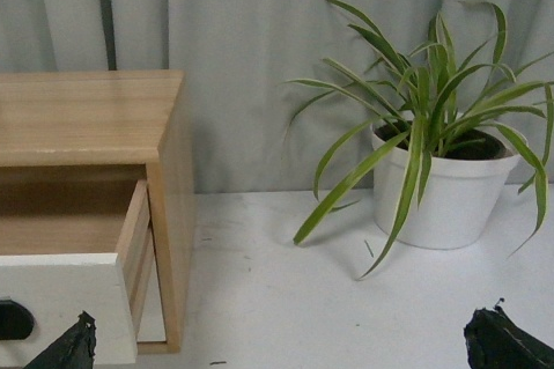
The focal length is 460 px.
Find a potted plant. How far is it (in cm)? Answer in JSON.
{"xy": [431, 140], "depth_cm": 52.4}
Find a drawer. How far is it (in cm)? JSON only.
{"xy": [54, 240], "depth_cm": 37.5}
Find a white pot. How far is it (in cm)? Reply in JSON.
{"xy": [463, 187], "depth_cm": 50.4}
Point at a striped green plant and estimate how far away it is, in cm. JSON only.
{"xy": [419, 82], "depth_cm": 52.2}
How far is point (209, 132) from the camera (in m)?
0.639
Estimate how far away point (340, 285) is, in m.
0.514
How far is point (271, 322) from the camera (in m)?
0.467
